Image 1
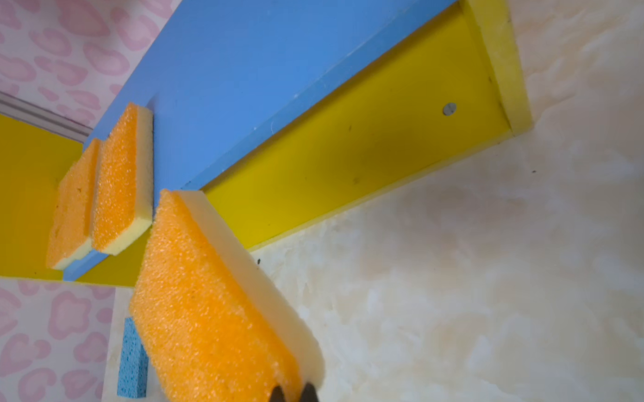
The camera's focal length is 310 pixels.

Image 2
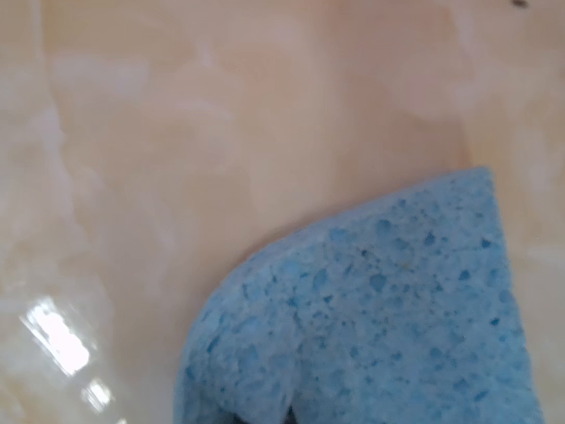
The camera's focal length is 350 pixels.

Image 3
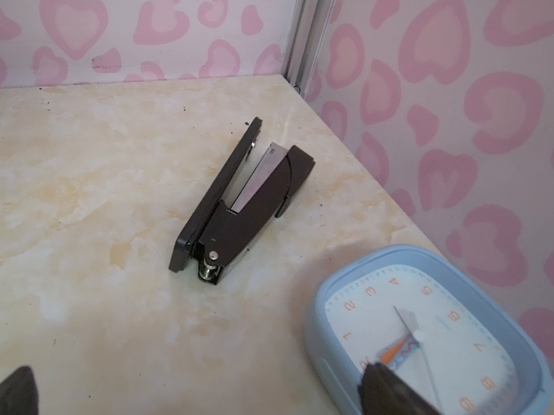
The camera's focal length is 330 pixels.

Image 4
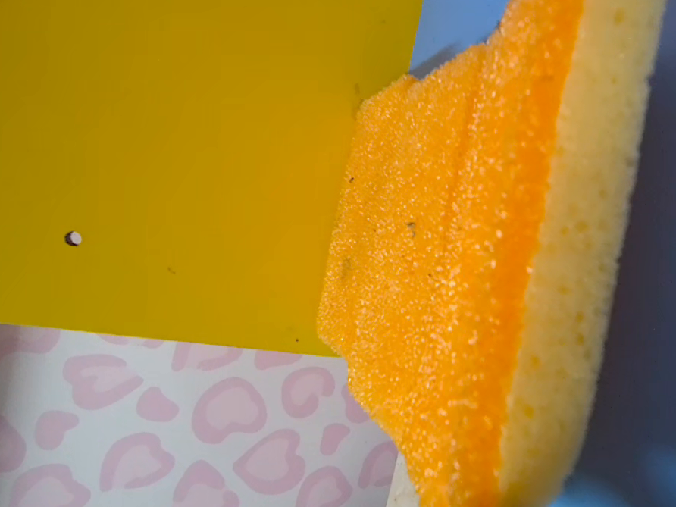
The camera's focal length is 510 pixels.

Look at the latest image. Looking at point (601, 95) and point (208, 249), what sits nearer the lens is point (601, 95).
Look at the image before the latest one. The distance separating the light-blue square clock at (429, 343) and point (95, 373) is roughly seven inches.
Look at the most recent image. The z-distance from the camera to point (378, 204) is eight inches.
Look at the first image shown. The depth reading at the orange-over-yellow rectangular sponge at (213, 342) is four inches.
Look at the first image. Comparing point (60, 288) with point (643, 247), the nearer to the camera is point (643, 247).
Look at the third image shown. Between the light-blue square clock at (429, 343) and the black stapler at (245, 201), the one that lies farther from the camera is the black stapler.
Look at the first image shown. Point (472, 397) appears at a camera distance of eight inches.
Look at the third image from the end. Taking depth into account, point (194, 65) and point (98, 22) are one inch apart.
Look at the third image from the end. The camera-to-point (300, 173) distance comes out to four inches.
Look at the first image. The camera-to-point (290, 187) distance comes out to fourteen inches.
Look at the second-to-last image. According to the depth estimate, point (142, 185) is ten inches from the camera.
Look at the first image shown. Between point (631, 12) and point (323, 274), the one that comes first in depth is point (631, 12).
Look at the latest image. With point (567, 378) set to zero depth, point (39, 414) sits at twenty inches.
